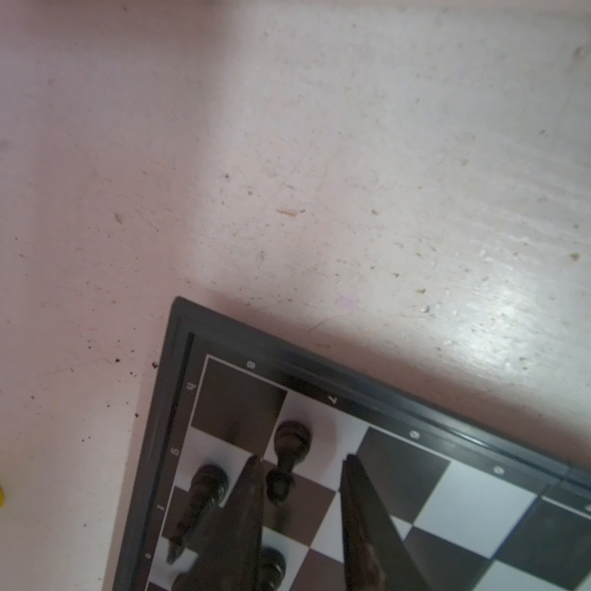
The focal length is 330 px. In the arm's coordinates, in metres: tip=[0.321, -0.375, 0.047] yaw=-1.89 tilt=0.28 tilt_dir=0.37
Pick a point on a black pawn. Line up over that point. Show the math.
Black pawn: at (290, 449)
Where the gripper would land: (302, 455)
Offset right in the picture ≈ -0.004 m
Offset up in the picture ≈ 0.002 m
Picture right, in the arm's axes = (cos(yaw), sin(yaw)) = (cos(-1.89), sin(-1.89)) = (-0.314, -0.949)
Picture up, in the arm's axes = (-sin(yaw), cos(yaw)) = (0.949, -0.314)
Move = offset right × picture right + offset up × picture up = -0.004 × (-0.314, -0.949) + 0.002 × (0.949, -0.314) = (0.003, 0.003) m
Goal = tip + move = (0.321, -0.375) + (0.003, 0.003) = (0.324, -0.372) m
Distance to move = √(0.003² + 0.003²) = 0.004 m
Lined up before the move (within 0.02 m)? 0.004 < 0.02, so yes
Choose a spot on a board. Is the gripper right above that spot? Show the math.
Board: at (462, 491)
Where the gripper would land: (302, 455)
Offset right in the picture ≈ 0.050 m
Offset up in the picture ≈ -0.012 m
Picture right, in the arm's axes = (cos(yaw), sin(yaw)) = (cos(-1.89), sin(-1.89)) = (-0.314, -0.949)
Picture up, in the arm's axes = (-sin(yaw), cos(yaw)) = (0.949, -0.314)
Move = offset right × picture right + offset up × picture up = 0.050 × (-0.314, -0.949) + (-0.012) × (0.949, -0.314) = (-0.027, -0.044) m
Goal = tip + move = (0.321, -0.375) + (-0.027, -0.044) = (0.294, -0.419) m
Distance to move = √((-0.027)² + (-0.044)²) = 0.052 m
Lined up (within 0.02 m)? 0.052 ≥ 0.02, so no
